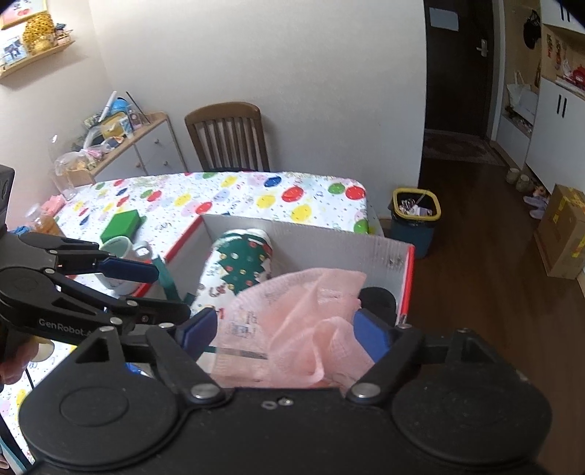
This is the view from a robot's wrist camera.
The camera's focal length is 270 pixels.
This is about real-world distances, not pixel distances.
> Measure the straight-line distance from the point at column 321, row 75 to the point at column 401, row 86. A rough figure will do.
14 inches
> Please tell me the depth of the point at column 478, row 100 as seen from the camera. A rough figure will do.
76 inches
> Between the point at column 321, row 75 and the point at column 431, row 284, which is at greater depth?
the point at column 431, row 284
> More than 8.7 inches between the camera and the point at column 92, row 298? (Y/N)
N
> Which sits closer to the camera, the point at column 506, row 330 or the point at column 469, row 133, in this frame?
the point at column 506, row 330
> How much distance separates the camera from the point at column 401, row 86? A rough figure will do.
37 inches
